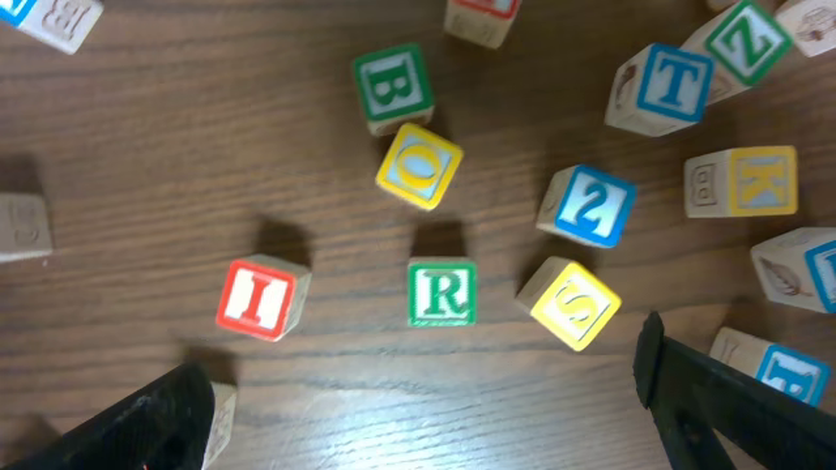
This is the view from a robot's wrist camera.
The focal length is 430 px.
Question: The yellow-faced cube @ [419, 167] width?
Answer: roughly 30 millimeters

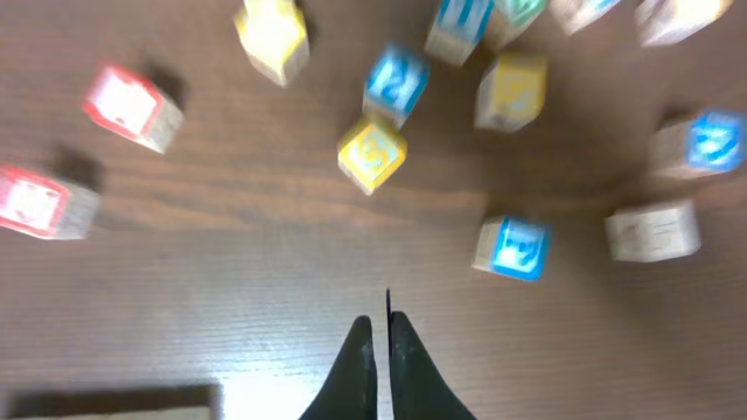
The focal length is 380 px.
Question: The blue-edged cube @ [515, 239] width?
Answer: roughly 40 millimeters

